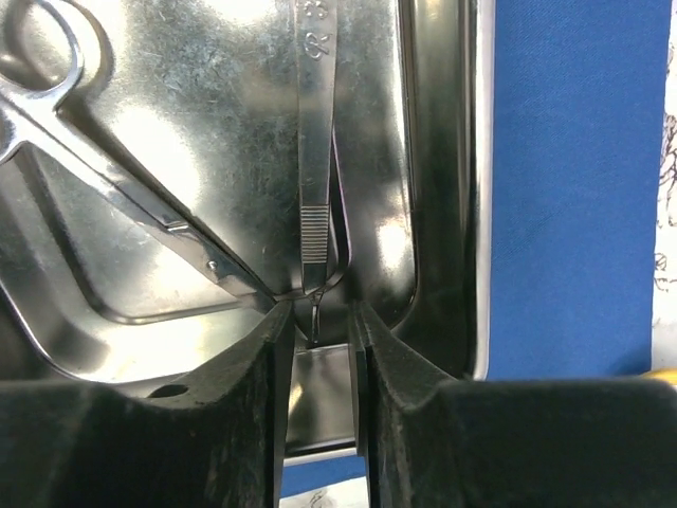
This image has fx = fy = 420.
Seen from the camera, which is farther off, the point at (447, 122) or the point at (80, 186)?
The more distant is the point at (80, 186).
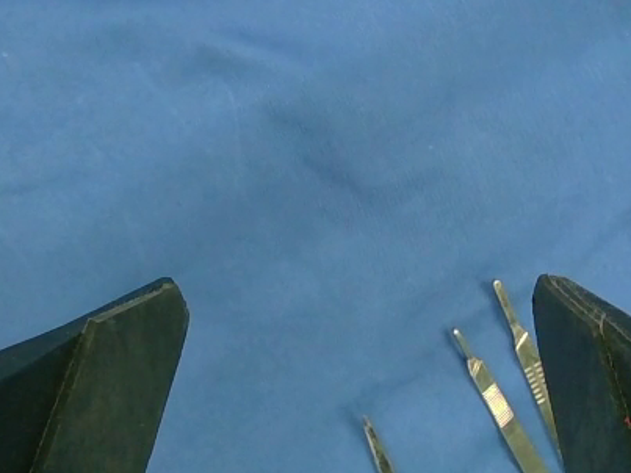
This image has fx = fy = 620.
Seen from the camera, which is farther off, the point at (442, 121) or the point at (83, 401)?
The more distant is the point at (442, 121).
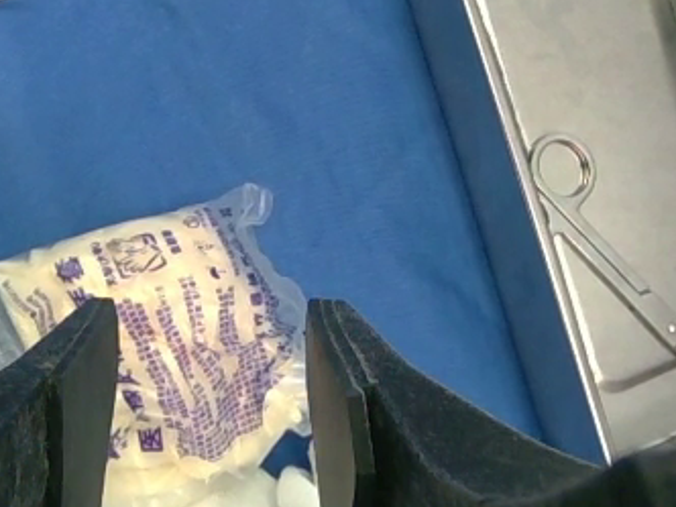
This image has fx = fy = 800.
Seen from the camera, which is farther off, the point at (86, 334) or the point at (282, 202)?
The more distant is the point at (282, 202).
